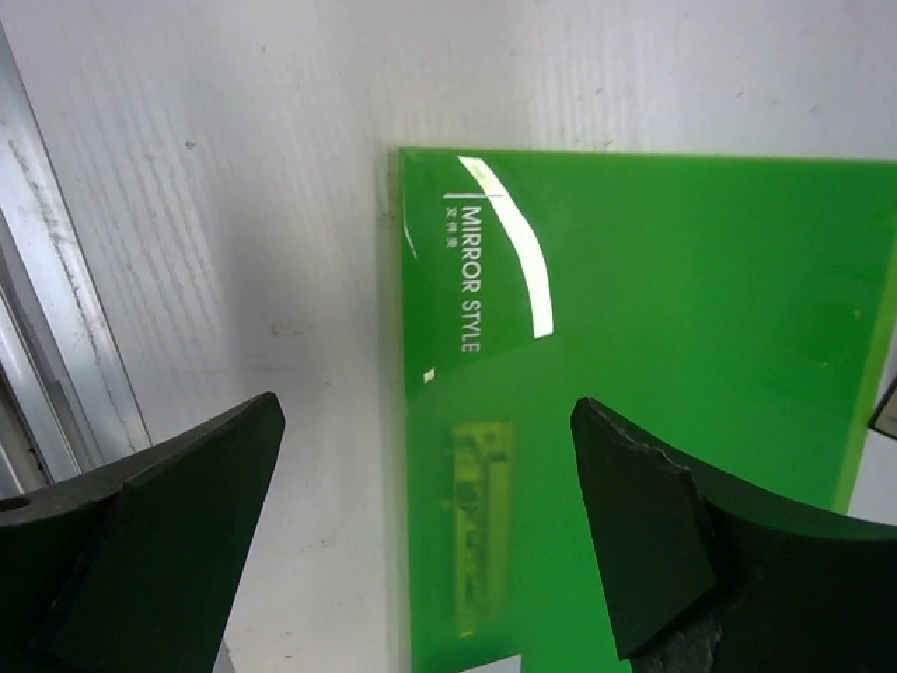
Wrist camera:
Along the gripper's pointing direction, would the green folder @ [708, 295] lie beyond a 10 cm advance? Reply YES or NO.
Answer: NO
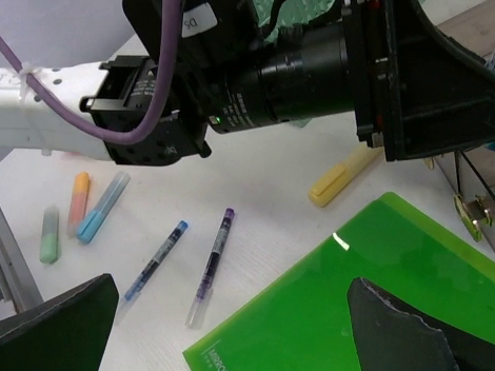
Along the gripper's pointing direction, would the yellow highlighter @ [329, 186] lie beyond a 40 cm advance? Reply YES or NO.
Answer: NO
